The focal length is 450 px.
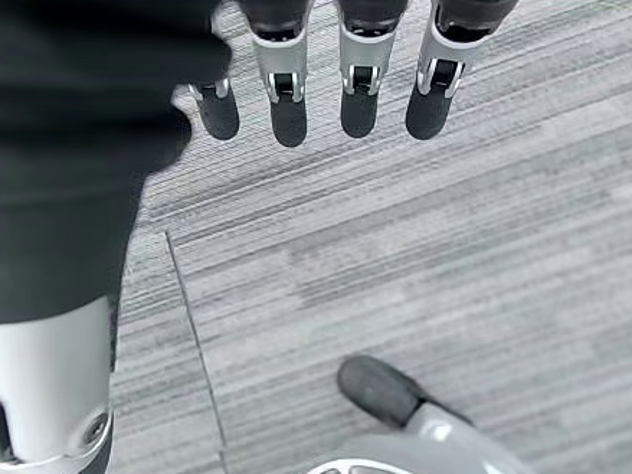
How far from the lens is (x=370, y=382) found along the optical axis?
0.564 metres

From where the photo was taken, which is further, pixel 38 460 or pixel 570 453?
pixel 570 453

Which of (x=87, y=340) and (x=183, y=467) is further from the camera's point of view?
(x=183, y=467)

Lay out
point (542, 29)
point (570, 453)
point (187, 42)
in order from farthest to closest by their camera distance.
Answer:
point (542, 29)
point (570, 453)
point (187, 42)

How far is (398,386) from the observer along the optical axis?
562 millimetres

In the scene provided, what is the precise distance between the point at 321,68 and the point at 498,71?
23.9 cm

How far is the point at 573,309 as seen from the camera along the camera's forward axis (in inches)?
23.60

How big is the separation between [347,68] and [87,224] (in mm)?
128

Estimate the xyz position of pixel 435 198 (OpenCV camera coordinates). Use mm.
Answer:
(156, -52, 622)

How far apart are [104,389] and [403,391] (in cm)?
52.4

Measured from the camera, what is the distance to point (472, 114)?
2.099 ft

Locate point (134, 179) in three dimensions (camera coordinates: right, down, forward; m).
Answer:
(-0.026, -0.008, 0.064)

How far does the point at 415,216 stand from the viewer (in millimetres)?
618

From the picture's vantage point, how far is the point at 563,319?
59.8cm

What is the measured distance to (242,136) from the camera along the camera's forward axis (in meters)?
0.635

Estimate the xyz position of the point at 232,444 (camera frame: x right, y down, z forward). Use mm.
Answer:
(-108, 268, 580)

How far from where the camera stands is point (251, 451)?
0.579 meters

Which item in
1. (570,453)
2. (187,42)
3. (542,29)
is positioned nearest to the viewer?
(187,42)

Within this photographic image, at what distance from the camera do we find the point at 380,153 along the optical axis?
632 millimetres

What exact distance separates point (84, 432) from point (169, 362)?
1.811 ft

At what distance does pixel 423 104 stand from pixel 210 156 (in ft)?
1.640

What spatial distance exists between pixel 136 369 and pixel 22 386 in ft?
1.913

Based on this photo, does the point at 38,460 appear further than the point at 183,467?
No
